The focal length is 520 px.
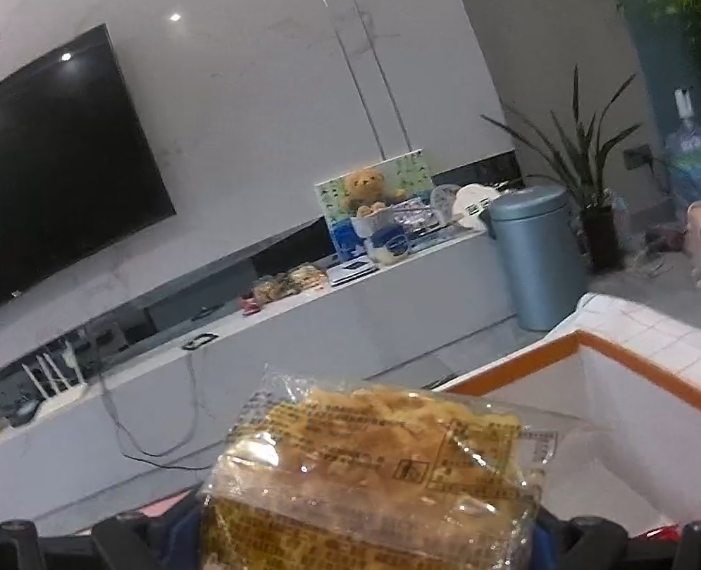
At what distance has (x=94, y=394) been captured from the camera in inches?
56.11

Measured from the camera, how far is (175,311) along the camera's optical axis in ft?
5.627

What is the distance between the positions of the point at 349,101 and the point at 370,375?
89.0 cm

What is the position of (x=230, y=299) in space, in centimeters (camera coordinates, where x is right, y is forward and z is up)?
(-40.2, 175.2, -4.2)

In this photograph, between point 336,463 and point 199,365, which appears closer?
point 336,463

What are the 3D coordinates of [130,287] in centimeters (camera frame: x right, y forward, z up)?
(-72.3, 164.5, 1.0)

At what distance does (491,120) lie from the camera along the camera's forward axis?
1.763 m

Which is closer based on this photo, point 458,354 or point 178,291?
point 458,354

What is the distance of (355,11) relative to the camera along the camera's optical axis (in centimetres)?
162.5

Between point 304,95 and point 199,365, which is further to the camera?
point 304,95

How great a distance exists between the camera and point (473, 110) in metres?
1.767

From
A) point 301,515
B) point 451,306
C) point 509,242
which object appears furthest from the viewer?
point 451,306

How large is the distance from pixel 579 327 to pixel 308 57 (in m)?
1.383

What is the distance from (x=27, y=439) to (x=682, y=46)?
2.977m

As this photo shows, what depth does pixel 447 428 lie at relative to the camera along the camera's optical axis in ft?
0.386

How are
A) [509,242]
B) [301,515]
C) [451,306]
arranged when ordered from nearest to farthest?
[301,515] → [509,242] → [451,306]

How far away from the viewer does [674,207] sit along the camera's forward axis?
6.430 ft

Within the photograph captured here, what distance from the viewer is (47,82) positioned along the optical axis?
1.376m

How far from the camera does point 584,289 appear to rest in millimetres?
1452

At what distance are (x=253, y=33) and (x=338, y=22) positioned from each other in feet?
0.916

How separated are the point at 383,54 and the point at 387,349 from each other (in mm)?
981

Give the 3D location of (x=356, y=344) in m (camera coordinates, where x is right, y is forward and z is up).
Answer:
(0.018, 1.548, -0.173)

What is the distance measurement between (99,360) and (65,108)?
83.2 centimetres
